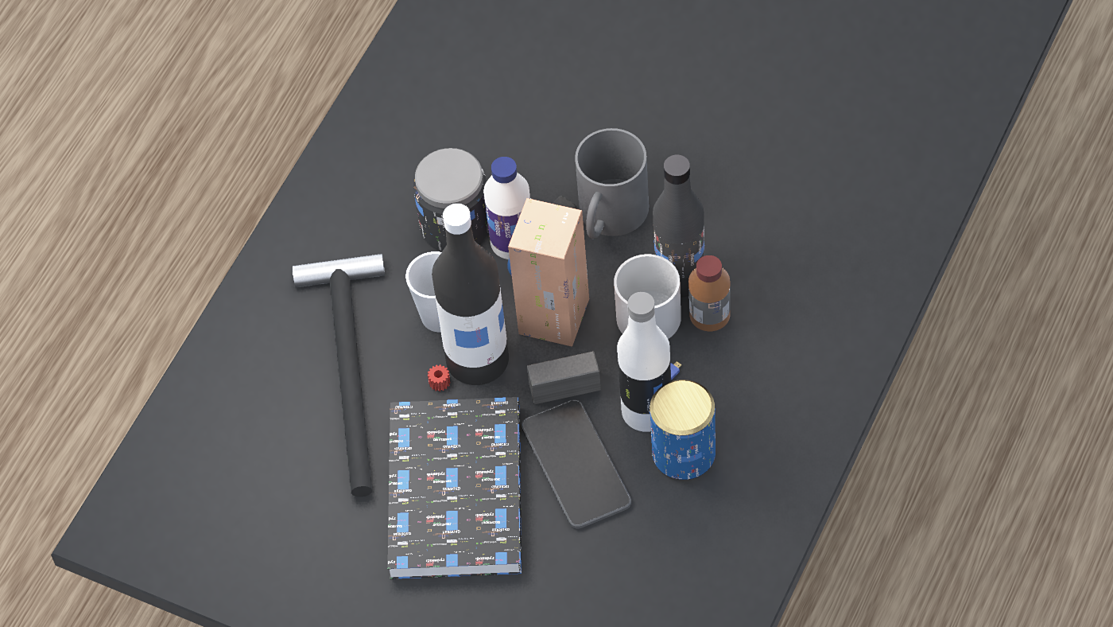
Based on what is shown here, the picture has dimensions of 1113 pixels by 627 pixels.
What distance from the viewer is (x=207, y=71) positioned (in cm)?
450.8

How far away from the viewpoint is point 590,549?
3.332m

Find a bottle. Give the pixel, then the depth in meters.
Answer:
(679,221), 3.388 meters

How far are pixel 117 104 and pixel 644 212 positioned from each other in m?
1.225

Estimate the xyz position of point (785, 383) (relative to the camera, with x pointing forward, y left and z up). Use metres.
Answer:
(3.439, -0.271, -0.082)

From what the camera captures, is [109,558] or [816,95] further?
[816,95]

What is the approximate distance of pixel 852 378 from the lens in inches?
135.35

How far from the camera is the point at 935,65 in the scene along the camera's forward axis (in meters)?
3.683

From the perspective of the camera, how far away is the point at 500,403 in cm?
341.6

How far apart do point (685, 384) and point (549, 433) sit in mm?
191

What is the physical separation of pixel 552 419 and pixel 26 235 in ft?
4.096

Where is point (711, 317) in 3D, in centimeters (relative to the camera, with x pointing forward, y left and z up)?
(345.8, -18.4, -0.4)

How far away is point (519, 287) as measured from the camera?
3.407 meters

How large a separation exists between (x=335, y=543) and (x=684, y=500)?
1.332ft

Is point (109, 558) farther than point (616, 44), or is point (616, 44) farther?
point (616, 44)

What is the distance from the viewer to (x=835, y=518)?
4019mm

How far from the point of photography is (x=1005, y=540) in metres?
3.986

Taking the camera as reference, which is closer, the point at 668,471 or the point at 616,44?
the point at 668,471
